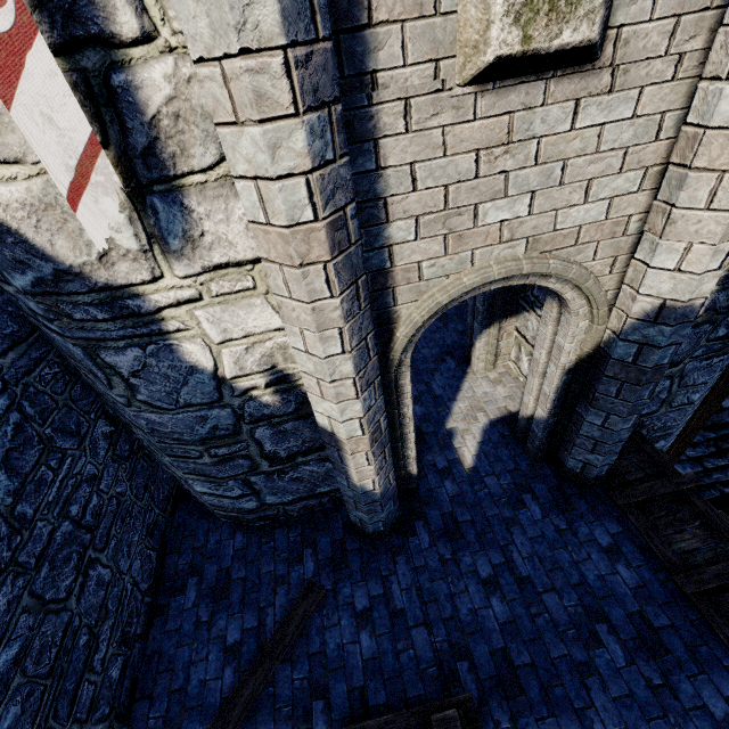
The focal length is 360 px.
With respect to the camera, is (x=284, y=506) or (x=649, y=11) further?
(x=284, y=506)

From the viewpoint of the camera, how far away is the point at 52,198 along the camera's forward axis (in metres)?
2.23

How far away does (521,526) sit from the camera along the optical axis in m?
4.62

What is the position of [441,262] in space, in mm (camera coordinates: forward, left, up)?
(2938, -620, 822)

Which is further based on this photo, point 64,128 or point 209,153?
point 209,153

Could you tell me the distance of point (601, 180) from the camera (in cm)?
274

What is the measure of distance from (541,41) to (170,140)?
218cm

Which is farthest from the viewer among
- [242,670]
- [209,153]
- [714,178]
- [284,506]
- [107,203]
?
[284,506]

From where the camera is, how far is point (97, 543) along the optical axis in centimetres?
391

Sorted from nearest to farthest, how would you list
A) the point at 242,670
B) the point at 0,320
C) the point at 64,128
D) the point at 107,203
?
the point at 64,128 < the point at 107,203 < the point at 0,320 < the point at 242,670

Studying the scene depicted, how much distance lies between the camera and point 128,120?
6.74 ft

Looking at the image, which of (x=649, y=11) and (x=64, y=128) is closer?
(x=64, y=128)

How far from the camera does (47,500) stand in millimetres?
3434

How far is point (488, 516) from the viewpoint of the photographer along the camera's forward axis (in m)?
4.77

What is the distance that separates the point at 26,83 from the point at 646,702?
247 inches

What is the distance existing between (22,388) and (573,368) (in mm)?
5607

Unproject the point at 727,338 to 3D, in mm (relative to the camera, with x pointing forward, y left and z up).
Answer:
(4352, -4331, 306)

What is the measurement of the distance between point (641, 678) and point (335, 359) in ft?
13.9

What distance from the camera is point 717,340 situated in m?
4.33

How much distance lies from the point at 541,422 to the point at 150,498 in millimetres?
5358

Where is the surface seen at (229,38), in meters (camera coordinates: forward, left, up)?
(1.50, 0.56, 1.34)

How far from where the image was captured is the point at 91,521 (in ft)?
12.8

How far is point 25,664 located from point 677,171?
20.4 ft
